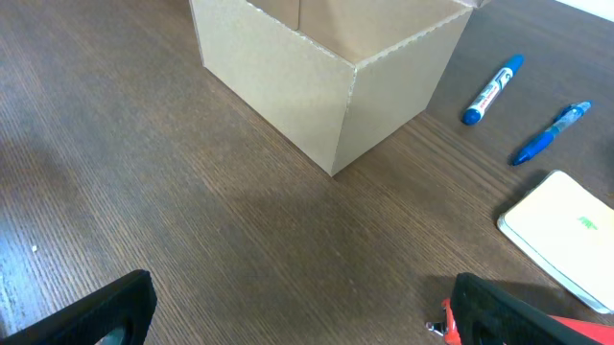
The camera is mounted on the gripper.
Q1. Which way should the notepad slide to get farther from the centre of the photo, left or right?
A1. right

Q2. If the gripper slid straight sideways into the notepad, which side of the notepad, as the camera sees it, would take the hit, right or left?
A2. left

